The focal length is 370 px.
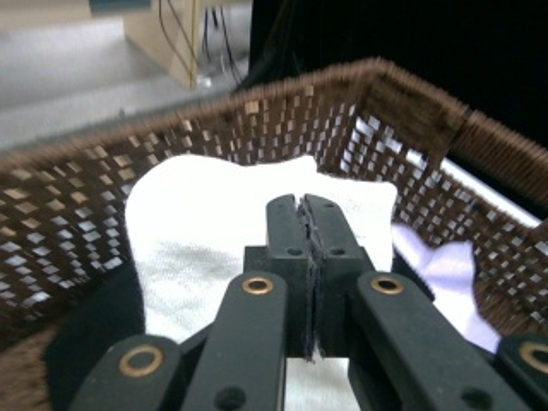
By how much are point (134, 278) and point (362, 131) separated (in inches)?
8.98

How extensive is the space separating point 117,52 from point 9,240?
175.9 centimetres

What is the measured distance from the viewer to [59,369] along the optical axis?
0.192 metres

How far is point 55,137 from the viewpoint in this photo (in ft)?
3.965

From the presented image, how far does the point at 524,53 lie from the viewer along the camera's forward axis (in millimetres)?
659

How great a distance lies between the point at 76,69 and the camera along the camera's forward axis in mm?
1513

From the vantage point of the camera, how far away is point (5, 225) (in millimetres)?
172

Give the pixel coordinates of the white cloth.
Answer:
[206, 232]

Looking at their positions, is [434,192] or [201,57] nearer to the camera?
[434,192]

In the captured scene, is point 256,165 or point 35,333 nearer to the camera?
point 35,333

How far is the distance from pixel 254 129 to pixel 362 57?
782 mm

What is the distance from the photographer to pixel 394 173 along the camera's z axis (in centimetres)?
32.9

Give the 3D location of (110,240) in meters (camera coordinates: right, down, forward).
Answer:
(-0.104, 0.022, 0.232)

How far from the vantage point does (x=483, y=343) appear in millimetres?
259

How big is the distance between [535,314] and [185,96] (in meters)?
1.462

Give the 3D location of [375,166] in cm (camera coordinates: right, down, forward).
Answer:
(9.2, -3.5, 34.0)

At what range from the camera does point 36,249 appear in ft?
0.642

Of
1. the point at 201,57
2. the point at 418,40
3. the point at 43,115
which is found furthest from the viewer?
the point at 201,57
